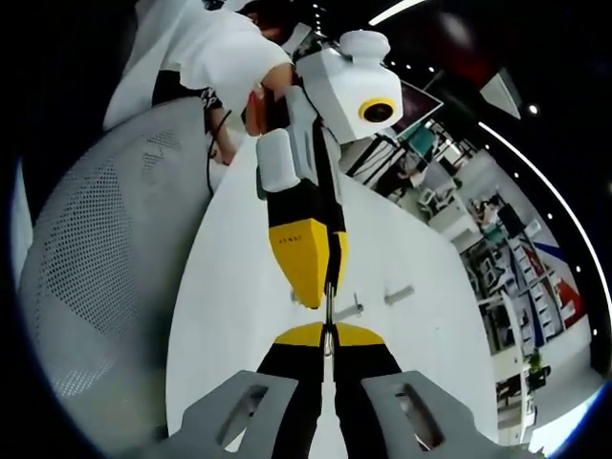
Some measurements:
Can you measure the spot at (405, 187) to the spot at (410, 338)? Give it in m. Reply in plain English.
The spot at (405, 187) and the spot at (410, 338) sit about 2.452 m from each other.
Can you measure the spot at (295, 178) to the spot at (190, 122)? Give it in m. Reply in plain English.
The spot at (295, 178) and the spot at (190, 122) sit about 0.228 m from each other.
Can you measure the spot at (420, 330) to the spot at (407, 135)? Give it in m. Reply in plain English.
The spot at (420, 330) and the spot at (407, 135) sit about 1.806 m from each other.
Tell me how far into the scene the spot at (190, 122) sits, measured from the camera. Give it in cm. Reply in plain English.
Looking through the camera, the spot at (190, 122) is about 20.3 cm away.
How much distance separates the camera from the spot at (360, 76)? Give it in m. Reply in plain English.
The distance between the lens and the spot at (360, 76) is 0.096 m.
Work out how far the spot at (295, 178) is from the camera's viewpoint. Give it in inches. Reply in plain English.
Measured from the camera, the spot at (295, 178) is 3.9 in away.
